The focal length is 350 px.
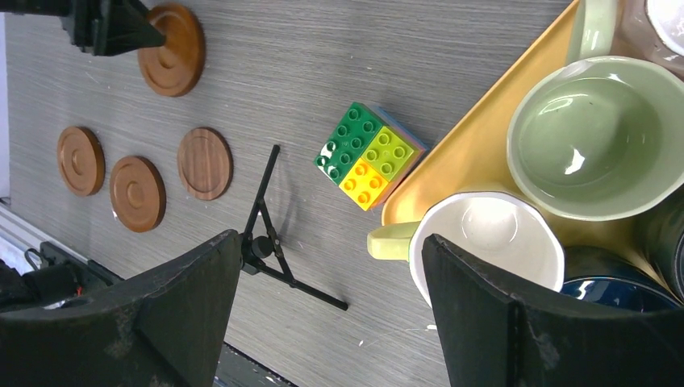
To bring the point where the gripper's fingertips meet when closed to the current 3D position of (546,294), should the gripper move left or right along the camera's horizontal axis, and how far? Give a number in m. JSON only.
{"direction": "right", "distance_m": 0.052}

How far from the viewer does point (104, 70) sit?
49.8 cm

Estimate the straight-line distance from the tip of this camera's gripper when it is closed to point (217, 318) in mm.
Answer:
54

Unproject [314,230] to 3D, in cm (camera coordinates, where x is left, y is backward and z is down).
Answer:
(2.6, -37.9, 3.6)

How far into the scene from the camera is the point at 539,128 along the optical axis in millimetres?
268

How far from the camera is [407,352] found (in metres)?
0.351

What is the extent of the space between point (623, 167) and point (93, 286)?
28.17 inches

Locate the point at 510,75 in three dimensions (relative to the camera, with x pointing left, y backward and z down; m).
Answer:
(-0.136, -0.271, -0.096)

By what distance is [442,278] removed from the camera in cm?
12.3

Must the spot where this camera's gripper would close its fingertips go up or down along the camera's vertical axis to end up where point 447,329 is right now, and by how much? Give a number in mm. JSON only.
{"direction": "down", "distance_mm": 26}

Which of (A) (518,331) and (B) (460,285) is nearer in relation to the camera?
(A) (518,331)

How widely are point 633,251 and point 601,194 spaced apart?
0.072 meters

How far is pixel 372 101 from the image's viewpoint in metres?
0.331

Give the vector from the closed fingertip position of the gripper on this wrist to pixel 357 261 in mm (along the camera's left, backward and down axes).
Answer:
(-24, -213, 48)

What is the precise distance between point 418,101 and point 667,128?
170 millimetres

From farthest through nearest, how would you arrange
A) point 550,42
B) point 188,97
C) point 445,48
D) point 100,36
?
point 188,97 > point 100,36 > point 445,48 > point 550,42

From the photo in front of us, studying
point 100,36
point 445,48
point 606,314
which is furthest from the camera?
point 100,36

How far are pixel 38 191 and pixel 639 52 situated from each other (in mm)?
837

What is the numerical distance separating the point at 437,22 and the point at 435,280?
248mm

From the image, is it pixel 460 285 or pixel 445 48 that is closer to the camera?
pixel 460 285

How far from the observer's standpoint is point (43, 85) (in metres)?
0.573

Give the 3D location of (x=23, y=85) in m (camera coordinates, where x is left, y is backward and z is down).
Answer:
(0.544, -0.598, -0.195)

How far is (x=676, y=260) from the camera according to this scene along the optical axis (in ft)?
0.606

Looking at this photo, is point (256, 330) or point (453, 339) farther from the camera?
point (256, 330)

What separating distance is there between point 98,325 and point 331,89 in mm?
316

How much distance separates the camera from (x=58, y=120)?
0.567 metres

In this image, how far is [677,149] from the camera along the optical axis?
18.3 centimetres
